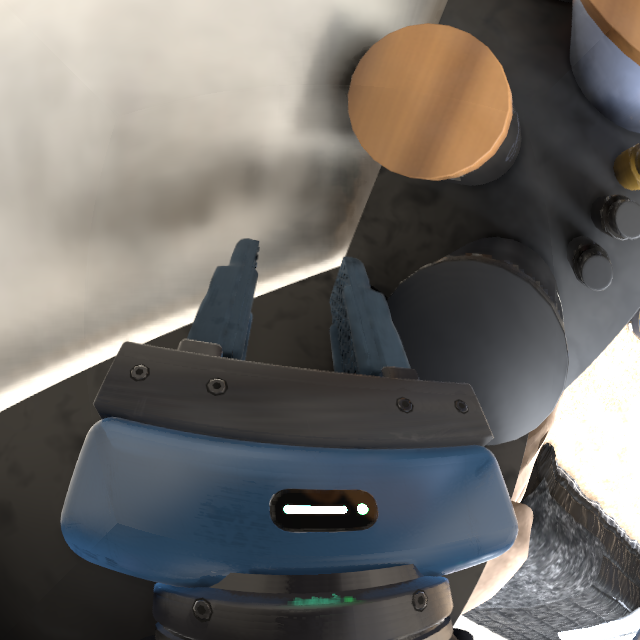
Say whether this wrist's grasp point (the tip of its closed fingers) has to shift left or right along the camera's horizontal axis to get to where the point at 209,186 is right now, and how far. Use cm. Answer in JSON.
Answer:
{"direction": "left", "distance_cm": 5.3}

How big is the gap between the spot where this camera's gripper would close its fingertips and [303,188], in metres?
0.102

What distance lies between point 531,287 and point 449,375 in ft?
0.205

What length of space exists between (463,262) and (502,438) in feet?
0.316

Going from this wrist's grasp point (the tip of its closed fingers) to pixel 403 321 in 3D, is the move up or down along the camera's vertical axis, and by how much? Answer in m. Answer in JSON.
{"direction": "down", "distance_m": 0.025}

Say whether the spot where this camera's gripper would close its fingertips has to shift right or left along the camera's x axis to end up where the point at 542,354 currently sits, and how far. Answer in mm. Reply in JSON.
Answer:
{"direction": "right", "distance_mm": 110}

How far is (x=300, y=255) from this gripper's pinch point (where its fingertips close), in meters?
0.130

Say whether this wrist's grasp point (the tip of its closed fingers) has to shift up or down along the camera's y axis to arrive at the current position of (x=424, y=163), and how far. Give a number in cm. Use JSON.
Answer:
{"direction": "up", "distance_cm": 4.9}

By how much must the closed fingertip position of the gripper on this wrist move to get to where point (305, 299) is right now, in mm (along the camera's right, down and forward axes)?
(0, 8, 86)

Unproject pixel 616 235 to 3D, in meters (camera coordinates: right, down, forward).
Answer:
(0.165, -0.047, 0.104)

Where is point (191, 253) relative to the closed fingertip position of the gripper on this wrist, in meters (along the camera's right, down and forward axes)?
(-0.071, -0.018, 0.028)

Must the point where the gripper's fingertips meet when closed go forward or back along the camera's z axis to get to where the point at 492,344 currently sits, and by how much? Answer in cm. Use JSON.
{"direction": "back", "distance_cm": 2.8}

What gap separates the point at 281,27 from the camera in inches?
4.21

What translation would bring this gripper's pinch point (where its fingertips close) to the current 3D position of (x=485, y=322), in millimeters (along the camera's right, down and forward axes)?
(87, 26, -29)

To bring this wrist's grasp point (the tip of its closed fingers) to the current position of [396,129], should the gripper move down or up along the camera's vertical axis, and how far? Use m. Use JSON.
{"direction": "up", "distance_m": 0.069}

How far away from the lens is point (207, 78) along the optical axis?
0.107m

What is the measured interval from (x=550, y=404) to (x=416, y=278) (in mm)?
92

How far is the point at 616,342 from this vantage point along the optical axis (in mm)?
908

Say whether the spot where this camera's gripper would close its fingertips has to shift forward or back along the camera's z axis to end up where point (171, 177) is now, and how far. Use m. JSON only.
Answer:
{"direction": "back", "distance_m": 0.018}

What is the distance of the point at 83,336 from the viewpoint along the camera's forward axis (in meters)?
0.145
